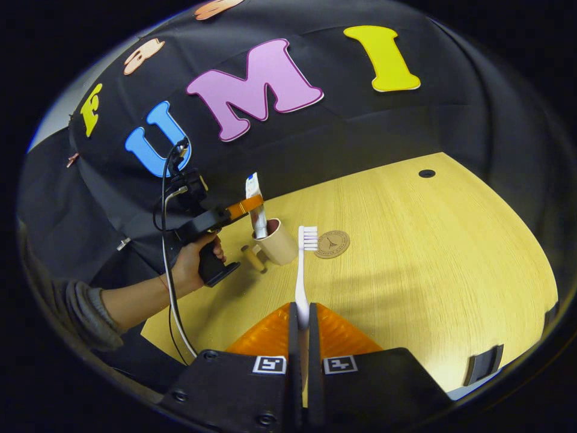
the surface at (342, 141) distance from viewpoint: 57.3 cm.
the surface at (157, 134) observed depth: 55.3 cm.
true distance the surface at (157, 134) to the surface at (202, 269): 64.1 cm.
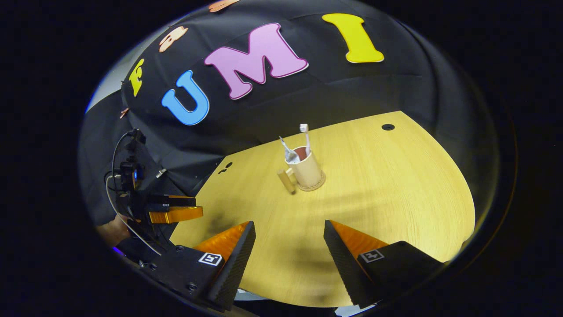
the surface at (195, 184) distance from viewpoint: 99.5 cm.
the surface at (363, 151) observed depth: 40.5 cm.
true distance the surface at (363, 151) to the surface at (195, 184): 116.4 cm.
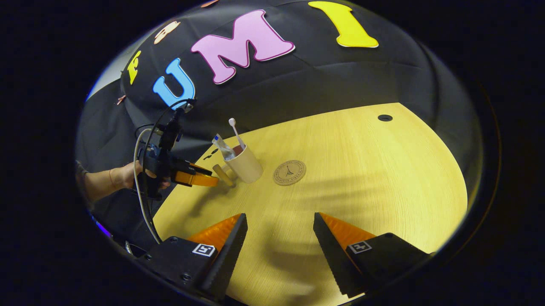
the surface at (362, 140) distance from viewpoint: 31.8 cm.
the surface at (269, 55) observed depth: 36.1 cm.
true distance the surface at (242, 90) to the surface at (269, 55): 21.2 cm.
